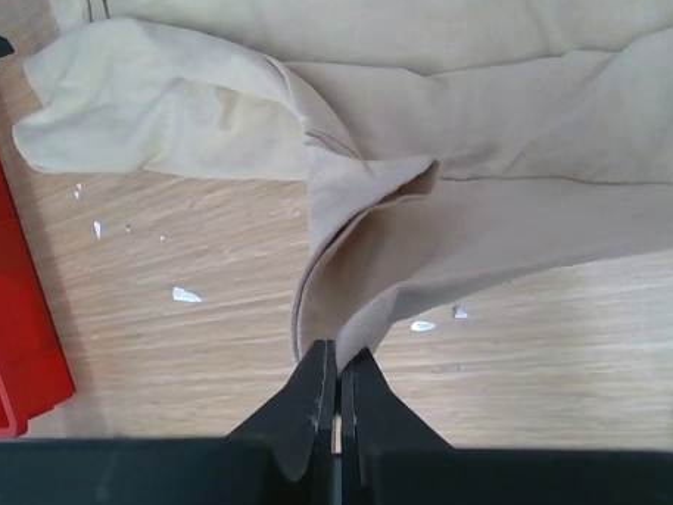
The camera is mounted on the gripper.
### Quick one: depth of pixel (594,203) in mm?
Approx. 296 mm.

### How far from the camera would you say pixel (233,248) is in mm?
Approx. 462 mm.

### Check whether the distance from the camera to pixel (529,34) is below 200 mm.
No.

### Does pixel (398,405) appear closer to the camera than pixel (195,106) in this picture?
Yes.

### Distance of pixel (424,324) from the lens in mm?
Approx. 376 mm.

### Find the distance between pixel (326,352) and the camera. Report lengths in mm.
Approx. 127 mm.

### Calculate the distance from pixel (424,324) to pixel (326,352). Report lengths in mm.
Approx. 258 mm.

